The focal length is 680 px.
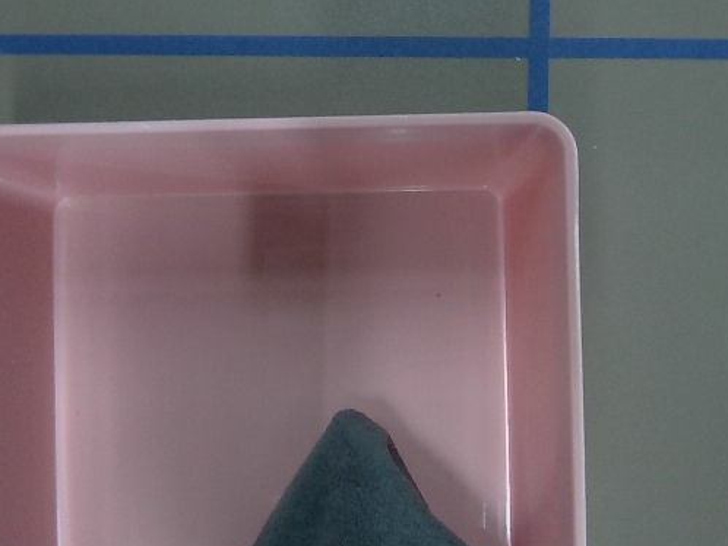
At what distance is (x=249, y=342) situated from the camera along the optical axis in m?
0.336

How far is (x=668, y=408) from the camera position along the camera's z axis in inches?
12.81

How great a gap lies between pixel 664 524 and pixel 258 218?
0.251 meters

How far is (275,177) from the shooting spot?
307 millimetres

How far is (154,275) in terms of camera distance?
0.340m

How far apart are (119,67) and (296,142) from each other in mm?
146

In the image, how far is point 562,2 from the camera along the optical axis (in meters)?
0.333

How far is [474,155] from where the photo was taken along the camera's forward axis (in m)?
0.271

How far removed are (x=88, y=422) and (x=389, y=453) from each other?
0.151 metres

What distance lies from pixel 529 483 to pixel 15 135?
248mm

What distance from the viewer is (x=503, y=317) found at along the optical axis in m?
0.328

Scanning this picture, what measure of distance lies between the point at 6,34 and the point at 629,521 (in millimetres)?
396

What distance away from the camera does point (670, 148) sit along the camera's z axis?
328 millimetres

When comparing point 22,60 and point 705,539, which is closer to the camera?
point 705,539

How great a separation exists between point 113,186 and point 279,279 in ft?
0.293

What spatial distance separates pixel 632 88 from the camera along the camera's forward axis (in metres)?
0.330

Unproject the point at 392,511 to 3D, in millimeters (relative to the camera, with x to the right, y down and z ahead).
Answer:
(12, 103, 290)

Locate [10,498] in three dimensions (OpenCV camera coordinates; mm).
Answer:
(-157, 100, 308)

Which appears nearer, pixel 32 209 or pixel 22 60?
pixel 32 209

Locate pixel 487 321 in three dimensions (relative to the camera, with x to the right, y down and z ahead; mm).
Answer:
(61, 24, 329)
